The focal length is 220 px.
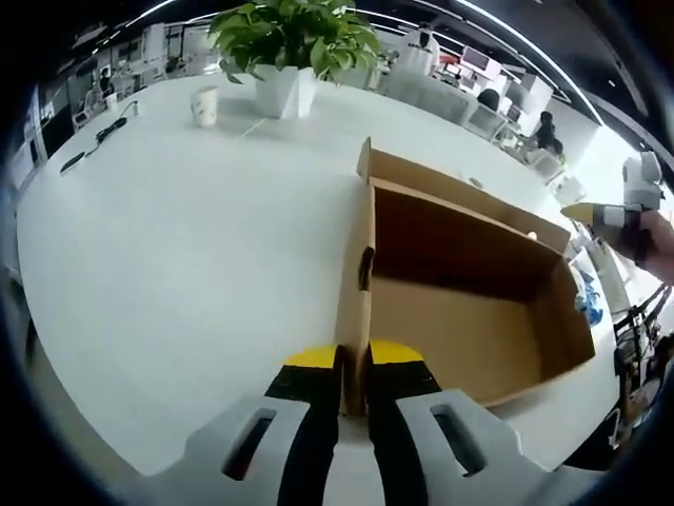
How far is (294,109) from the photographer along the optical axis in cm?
41.2

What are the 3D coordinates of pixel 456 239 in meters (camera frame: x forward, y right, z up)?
(0.193, 0.104, 0.006)

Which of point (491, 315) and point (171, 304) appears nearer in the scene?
point (171, 304)

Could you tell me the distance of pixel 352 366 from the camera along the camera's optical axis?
0.320 ft

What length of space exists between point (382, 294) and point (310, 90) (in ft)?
1.494

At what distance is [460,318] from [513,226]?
0.795ft

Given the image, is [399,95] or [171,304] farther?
[399,95]

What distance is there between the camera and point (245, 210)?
240 mm

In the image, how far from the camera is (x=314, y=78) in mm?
379

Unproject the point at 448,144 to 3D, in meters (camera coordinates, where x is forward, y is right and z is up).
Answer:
(0.565, 0.302, 0.299)

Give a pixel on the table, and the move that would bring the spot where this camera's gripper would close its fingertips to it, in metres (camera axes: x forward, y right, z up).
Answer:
[179,253], offset (0.060, -0.171, 0.043)

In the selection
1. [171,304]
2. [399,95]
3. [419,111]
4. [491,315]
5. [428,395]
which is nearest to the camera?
[428,395]

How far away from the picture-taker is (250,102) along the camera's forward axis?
0.472 meters

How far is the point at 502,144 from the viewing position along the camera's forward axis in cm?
290.4

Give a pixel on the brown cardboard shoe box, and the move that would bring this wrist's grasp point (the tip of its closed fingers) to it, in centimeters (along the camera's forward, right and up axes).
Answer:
[463, 316], offset (7.6, 12.4, -2.3)

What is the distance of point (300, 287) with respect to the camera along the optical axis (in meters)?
0.198

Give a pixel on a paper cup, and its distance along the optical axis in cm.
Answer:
[203, 104], 31.1 cm

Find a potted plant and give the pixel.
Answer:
[290,42]

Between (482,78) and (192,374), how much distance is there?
3928 mm

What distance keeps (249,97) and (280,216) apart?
1.710 ft

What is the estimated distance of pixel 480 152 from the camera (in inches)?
25.51
